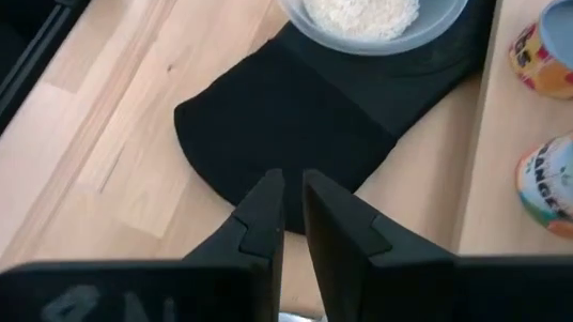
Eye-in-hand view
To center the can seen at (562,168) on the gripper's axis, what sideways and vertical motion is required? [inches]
6.1 inches right, 1.2 inches down
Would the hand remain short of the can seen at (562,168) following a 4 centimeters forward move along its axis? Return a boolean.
True
